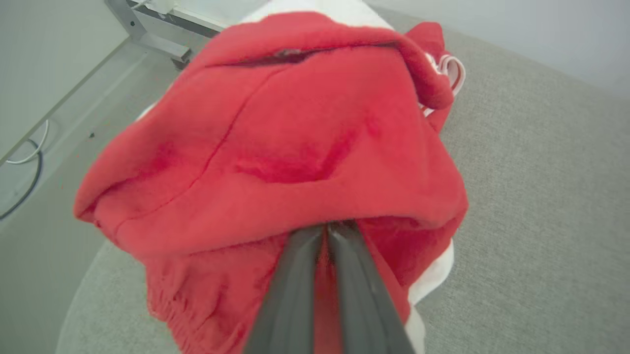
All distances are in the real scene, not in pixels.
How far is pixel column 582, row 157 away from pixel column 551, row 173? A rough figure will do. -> approx 0.04 m
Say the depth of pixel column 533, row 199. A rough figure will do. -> 0.17 m.
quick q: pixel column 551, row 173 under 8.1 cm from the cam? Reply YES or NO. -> NO
